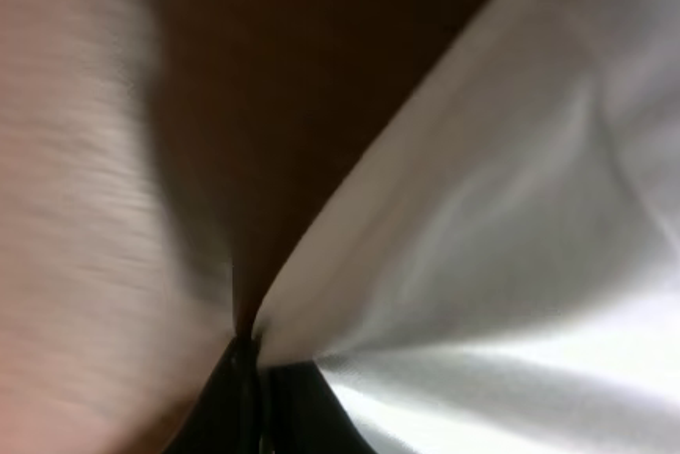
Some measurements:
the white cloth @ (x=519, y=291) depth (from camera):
7.7 centimeters.
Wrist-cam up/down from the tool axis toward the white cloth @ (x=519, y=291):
Up.
